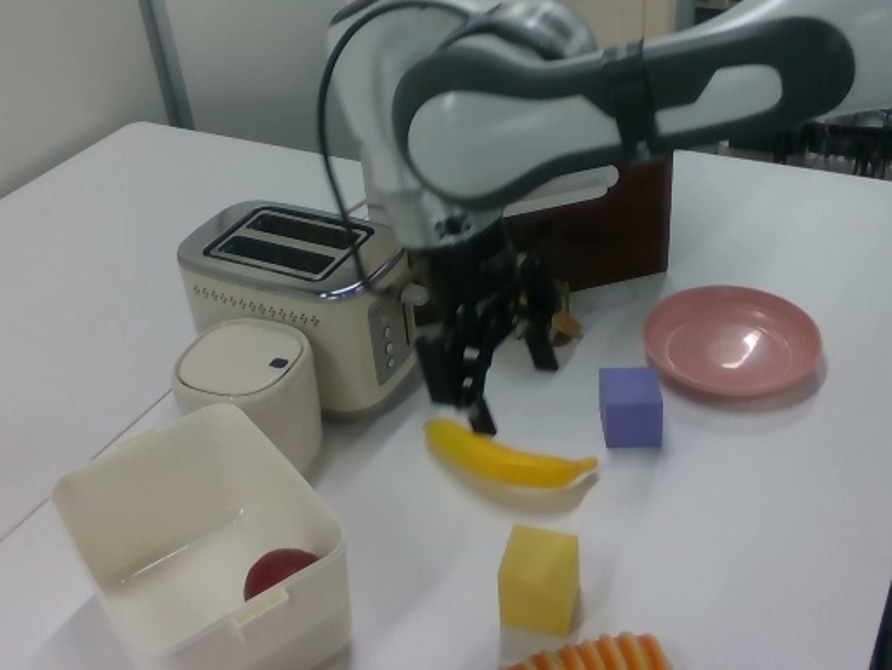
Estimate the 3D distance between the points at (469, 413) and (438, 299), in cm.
9.6
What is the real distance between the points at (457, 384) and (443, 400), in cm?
2.1
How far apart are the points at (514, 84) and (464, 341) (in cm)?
26.1
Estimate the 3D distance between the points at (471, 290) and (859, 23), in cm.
33.2
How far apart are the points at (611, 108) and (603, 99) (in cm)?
0.7
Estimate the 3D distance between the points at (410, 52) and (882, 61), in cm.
29.2
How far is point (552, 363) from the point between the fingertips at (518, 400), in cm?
4.4
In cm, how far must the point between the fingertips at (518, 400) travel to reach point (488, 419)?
5.3
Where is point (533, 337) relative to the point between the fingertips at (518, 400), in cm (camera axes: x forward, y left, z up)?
1.4, -1.4, 5.0
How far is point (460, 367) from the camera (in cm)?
81.6
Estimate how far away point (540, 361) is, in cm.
88.9
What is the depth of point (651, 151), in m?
0.596
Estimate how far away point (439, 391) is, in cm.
80.4
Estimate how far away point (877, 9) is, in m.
0.555
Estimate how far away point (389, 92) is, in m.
0.711
